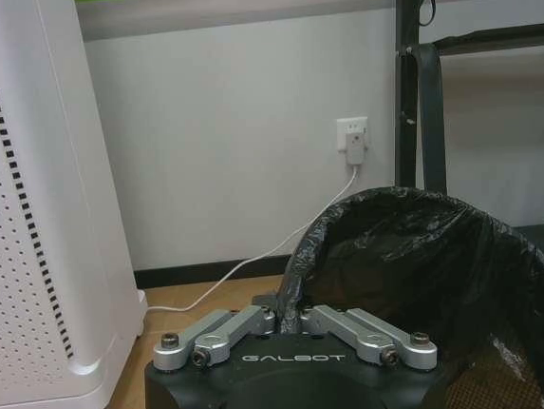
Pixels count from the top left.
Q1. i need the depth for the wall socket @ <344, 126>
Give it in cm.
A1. 101.6 cm.

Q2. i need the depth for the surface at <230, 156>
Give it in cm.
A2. 102.3 cm.

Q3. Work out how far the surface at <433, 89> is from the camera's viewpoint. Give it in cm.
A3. 76.1 cm.

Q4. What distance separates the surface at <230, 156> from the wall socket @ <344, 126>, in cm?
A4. 31.7 cm.

